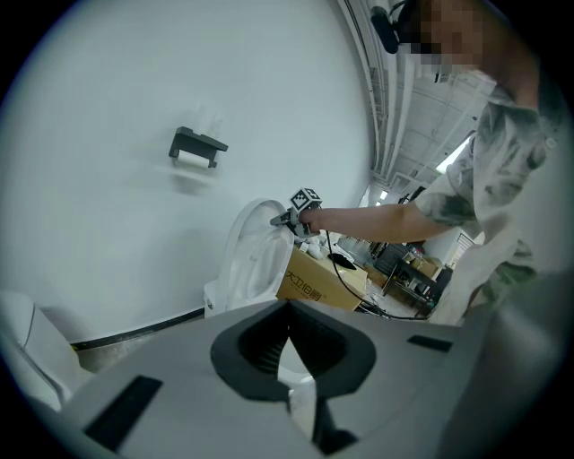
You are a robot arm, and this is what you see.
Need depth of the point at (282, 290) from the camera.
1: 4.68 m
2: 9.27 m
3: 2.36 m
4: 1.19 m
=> 4: 1.19 m
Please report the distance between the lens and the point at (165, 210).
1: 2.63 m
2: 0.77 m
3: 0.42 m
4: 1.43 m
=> 3: 0.42 m
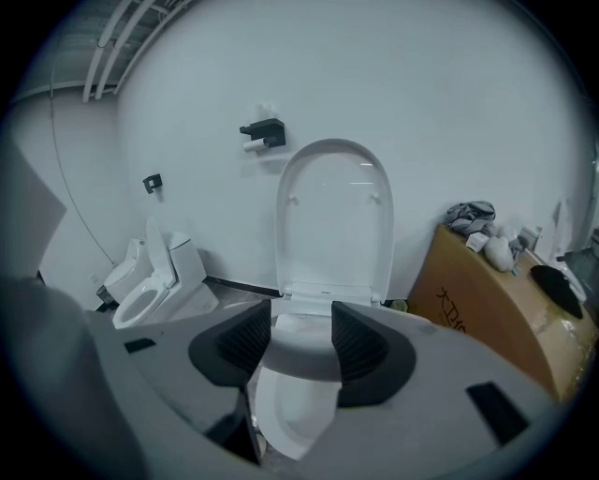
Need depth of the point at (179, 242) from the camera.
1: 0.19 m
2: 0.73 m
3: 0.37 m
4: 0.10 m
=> 2: 0.73 m
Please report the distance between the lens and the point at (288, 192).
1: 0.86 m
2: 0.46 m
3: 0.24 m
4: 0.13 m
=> 2: 0.46 m
